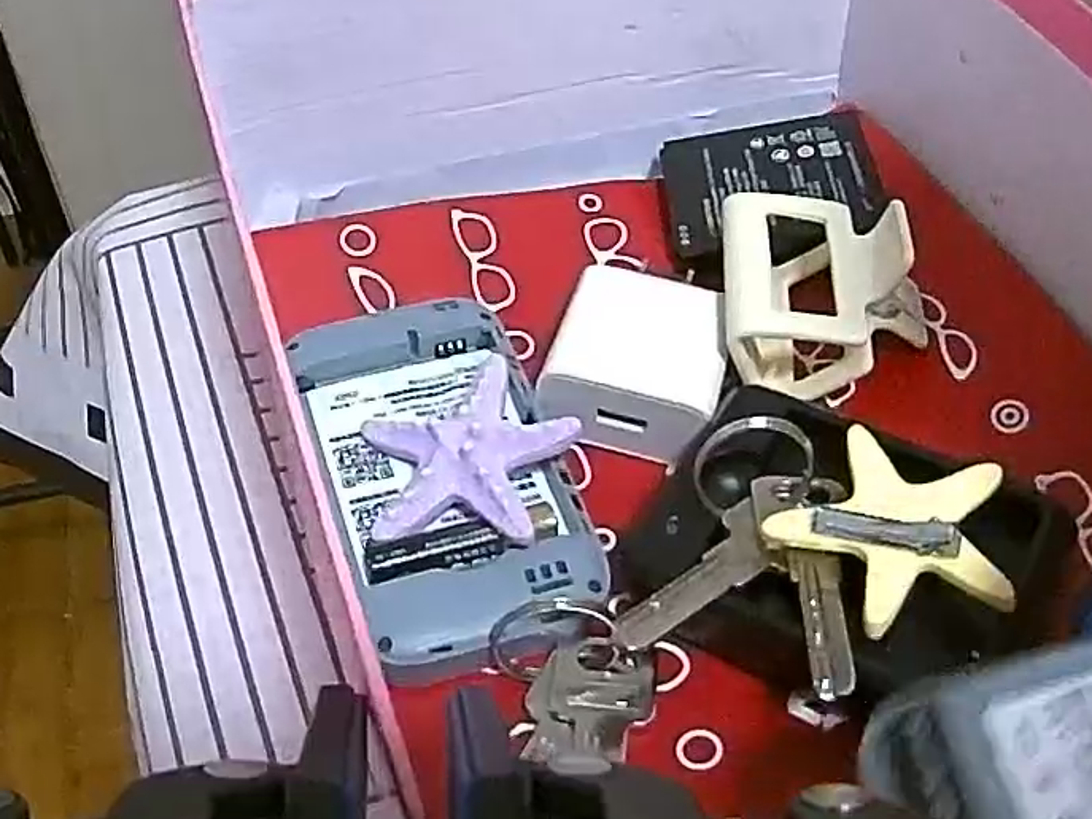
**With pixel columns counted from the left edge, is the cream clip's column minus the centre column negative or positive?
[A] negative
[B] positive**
B

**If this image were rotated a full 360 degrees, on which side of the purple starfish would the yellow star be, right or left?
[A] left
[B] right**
B

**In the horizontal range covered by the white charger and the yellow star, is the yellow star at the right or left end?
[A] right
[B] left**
A

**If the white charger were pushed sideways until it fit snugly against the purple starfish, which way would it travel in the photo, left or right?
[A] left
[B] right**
A

